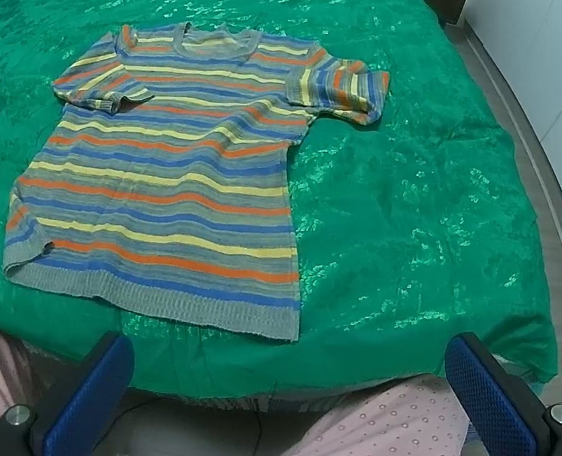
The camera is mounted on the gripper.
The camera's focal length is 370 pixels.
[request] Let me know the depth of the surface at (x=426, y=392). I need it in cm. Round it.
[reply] Roughly 32 centimeters.
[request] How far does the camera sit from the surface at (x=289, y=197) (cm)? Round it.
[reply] Roughly 41 centimeters.
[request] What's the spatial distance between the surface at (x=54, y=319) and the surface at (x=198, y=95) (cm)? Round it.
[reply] Roughly 35 centimeters.
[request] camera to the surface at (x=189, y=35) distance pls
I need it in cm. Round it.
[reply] Roughly 58 centimeters.
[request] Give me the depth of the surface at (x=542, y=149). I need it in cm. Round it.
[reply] Roughly 115 centimeters.
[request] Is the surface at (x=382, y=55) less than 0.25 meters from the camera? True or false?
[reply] False.
